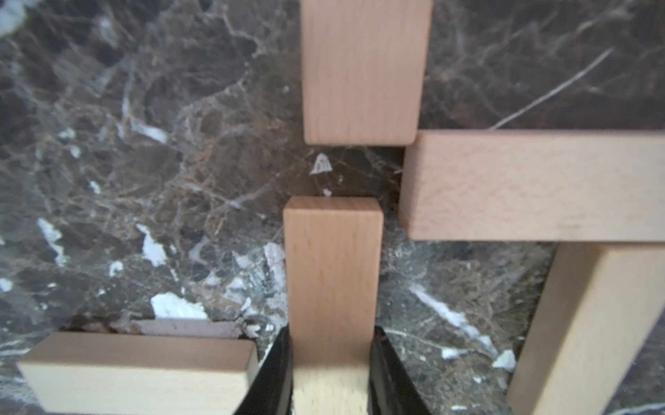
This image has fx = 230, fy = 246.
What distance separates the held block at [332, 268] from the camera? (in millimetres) approx. 70 mm
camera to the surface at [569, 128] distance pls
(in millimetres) approx. 73 mm
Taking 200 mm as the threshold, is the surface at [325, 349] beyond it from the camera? no
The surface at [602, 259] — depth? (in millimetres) approx. 75 mm
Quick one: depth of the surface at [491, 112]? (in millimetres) approx. 72 mm
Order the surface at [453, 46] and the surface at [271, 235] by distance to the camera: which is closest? the surface at [453, 46]
